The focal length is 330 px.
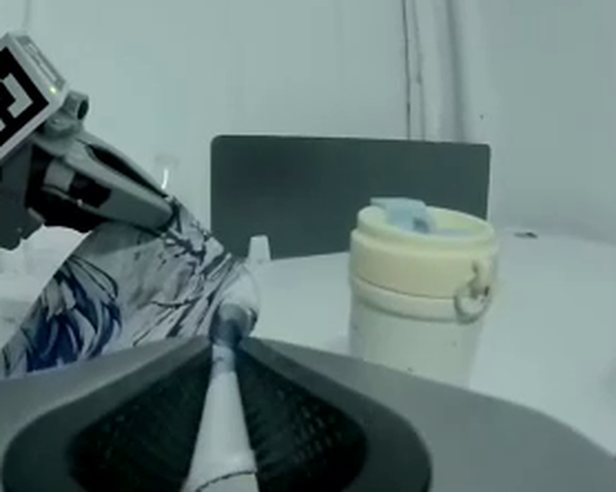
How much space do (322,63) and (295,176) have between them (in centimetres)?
33.2

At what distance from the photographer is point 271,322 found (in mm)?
446

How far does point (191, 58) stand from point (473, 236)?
649mm

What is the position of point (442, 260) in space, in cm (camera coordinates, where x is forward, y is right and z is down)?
(17.1, 6.7, 0.8)

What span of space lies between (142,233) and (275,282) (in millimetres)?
349

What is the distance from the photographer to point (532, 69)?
84.6 cm

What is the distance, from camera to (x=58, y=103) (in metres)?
0.16

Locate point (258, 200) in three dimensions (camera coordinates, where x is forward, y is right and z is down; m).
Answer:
(0.623, -0.093, -0.085)

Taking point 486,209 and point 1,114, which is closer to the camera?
point 1,114

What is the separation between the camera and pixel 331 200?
0.70m

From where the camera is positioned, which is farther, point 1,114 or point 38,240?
point 38,240

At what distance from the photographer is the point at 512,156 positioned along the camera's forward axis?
0.97m

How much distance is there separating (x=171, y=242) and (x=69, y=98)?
0.15m

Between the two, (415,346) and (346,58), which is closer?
(415,346)

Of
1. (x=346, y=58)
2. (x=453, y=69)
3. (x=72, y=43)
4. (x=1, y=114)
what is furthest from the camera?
(x=453, y=69)

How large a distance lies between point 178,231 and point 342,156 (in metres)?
0.49

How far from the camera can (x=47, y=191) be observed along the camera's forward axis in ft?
0.63

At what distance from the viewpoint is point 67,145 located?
198 mm

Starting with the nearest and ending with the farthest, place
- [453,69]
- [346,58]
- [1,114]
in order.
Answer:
1. [1,114]
2. [346,58]
3. [453,69]

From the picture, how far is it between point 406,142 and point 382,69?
0.858 ft

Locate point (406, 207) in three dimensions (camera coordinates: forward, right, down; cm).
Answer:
(22.3, 6.5, -2.4)

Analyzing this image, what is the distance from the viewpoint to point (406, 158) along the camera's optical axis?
760mm

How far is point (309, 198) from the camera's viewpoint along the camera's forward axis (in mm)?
674
